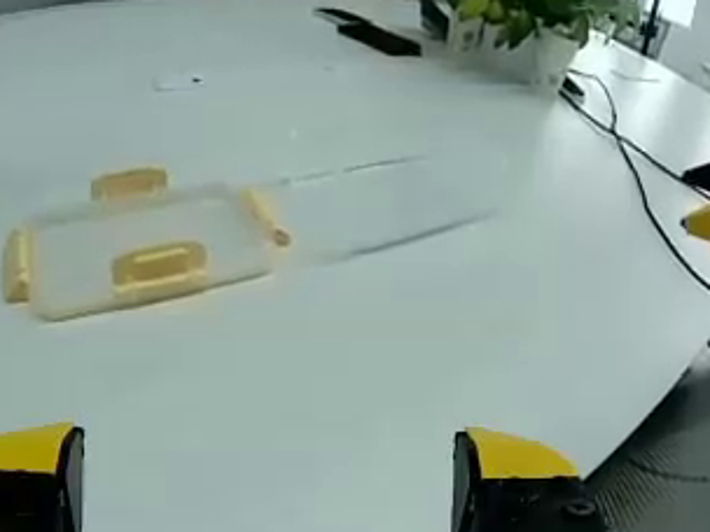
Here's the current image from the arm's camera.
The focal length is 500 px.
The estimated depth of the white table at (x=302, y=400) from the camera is 26.4 centimetres.
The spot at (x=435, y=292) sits 35.1 centimetres from the camera.
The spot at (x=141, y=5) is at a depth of 86.8 centimetres.
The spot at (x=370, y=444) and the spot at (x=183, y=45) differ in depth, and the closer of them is the spot at (x=370, y=444).
